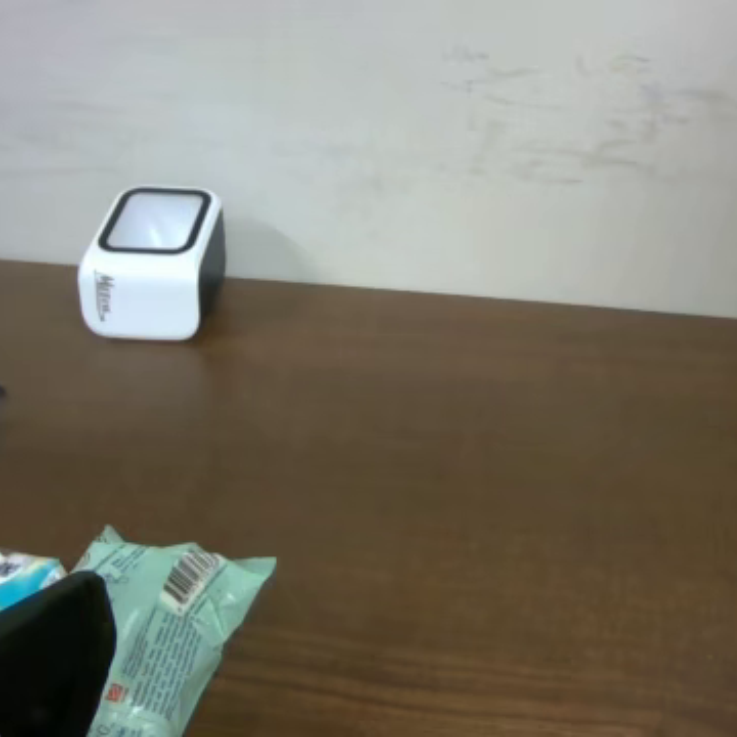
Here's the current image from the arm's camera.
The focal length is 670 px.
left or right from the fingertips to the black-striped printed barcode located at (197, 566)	Left.
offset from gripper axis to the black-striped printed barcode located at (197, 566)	3.8 inches to the left and 4.5 inches down.
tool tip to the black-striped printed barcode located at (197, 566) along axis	5.5 inches.
